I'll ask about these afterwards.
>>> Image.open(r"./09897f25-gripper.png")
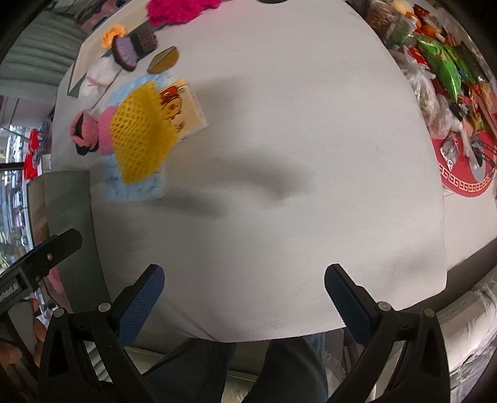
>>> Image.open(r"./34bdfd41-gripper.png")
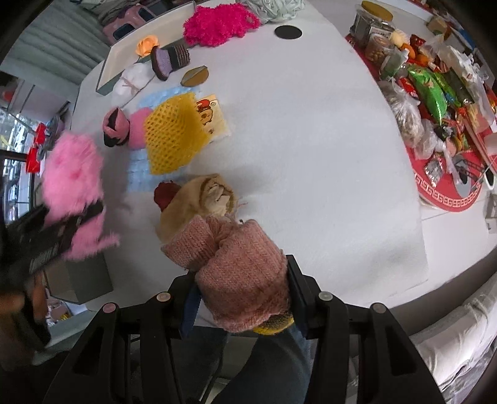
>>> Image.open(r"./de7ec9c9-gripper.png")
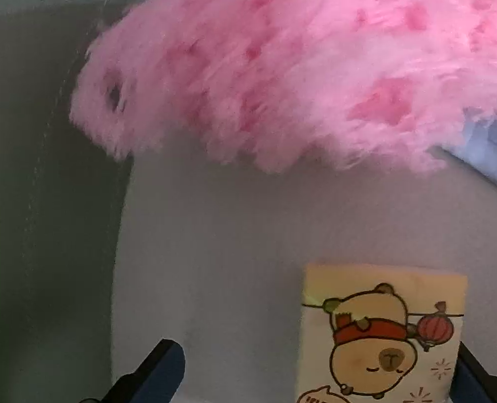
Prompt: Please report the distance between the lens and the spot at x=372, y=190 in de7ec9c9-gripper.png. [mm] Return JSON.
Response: {"result_mm": 96}

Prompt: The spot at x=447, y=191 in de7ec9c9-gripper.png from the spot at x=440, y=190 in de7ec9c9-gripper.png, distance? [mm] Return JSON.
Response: {"result_mm": 3}

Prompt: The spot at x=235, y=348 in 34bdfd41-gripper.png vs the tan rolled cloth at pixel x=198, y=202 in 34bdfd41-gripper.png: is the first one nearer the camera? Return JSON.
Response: {"result": false}

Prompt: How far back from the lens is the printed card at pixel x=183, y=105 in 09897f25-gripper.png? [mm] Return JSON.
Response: {"result_mm": 178}

